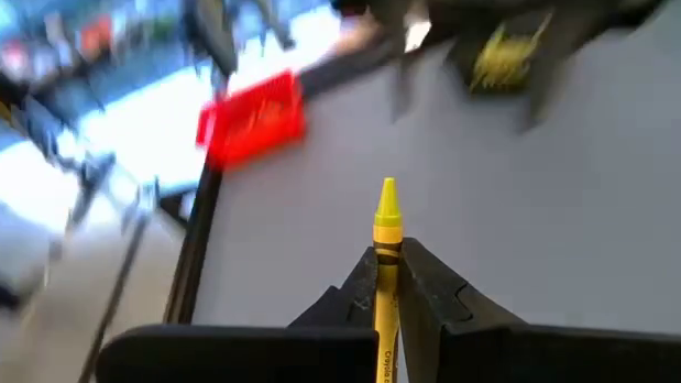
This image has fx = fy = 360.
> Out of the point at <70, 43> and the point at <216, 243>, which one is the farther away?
the point at <70, 43>
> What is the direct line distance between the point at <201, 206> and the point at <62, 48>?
197.6 cm
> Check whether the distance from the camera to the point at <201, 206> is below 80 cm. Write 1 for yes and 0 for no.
1
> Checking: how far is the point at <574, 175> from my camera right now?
30.0 cm
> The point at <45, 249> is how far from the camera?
215.8 cm
